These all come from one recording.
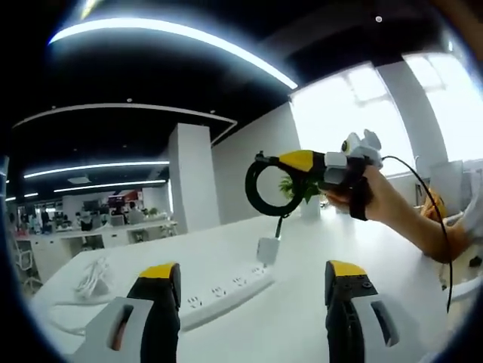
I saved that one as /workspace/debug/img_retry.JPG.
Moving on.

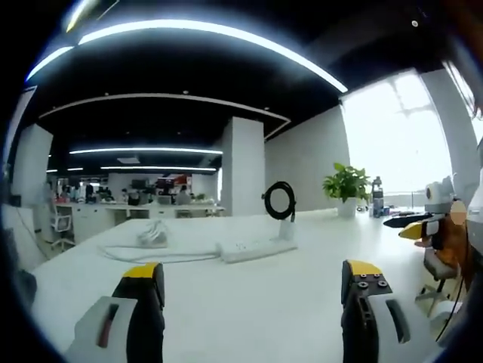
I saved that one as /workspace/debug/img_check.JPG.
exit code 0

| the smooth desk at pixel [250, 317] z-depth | 14 cm |
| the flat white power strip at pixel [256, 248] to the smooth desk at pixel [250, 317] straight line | 21 cm |
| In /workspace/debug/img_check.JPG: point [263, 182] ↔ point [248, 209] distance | 63 cm |
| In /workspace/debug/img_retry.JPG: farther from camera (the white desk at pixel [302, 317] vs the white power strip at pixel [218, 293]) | The white power strip |
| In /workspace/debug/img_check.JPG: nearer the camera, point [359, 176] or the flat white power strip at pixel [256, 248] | The flat white power strip at pixel [256, 248] |
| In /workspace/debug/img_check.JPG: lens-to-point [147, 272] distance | 8 cm |
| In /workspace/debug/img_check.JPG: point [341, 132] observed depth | 230 cm |
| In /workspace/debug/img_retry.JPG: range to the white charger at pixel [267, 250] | 24 cm |
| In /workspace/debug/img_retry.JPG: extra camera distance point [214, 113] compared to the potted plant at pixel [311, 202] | 196 cm |
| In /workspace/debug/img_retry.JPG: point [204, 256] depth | 48 cm |
